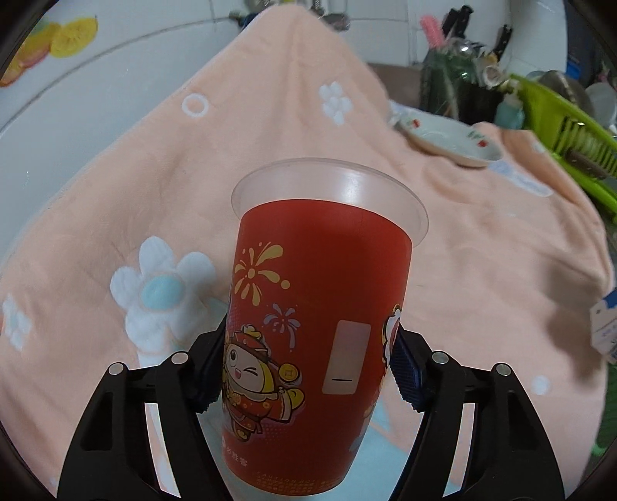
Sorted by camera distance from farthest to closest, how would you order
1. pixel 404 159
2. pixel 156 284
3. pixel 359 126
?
pixel 404 159, pixel 359 126, pixel 156 284

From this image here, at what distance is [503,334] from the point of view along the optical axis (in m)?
0.14

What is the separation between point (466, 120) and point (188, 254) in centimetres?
59.1

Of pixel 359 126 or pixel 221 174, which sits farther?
pixel 359 126

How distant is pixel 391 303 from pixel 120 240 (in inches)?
7.22

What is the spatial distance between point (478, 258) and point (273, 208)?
208 millimetres

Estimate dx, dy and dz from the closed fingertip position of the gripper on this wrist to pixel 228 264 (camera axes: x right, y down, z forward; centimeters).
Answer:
(-7.3, -2.1, 7.4)

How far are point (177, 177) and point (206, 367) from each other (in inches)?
6.28

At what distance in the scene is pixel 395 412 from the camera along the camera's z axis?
125mm

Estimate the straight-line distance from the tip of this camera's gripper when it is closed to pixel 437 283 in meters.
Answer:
0.12

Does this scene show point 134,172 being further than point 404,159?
No

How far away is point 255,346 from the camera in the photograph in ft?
0.23

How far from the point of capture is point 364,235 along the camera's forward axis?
0.237ft

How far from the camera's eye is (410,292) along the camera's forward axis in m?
0.18

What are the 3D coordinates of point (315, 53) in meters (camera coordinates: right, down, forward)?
(0.005, -0.210, 0.192)

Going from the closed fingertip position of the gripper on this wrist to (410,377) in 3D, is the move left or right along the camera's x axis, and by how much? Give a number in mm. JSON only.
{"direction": "right", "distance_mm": 36}

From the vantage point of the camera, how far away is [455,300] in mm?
169

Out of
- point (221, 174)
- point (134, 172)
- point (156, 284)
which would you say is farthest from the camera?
point (221, 174)

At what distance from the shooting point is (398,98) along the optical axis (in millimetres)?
406

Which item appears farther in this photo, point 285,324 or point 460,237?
point 460,237

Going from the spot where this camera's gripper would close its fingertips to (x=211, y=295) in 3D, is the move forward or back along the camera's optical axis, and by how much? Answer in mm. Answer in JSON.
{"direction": "forward", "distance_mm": 63}

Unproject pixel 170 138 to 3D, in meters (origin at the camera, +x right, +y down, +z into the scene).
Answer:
(-0.117, -0.092, 0.158)

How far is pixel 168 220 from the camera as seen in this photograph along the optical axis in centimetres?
17.2

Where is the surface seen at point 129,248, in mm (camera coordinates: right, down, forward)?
(-140, 0, 146)

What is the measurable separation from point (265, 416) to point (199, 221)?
172 millimetres

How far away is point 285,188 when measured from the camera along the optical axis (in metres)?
0.08

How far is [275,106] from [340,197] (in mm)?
175
